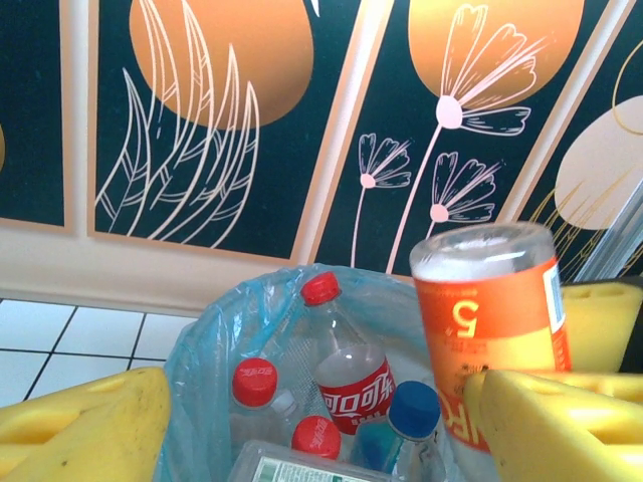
**How far does the TCP still need to travel forward to reach the level of the red cap at pixel [255, 374]?
A. 18.9 cm
B. 13.3 cm**
B

**How far does the TCP still need to travel forward to reach the level of the light-blue bag at pixel [255, 318]?
A. 10.2 cm
B. 17.7 cm
C. 5.9 cm
D. 3.4 cm**
B

**How far left or right should I steer the arm to line up with the light-blue bag at pixel [255, 318]?
A. 5.1 cm to the left
B. 5.1 cm to the right**
A

**Is the red cap at pixel [255, 374] left or right of the robot hand?
A. right
B. left**
B

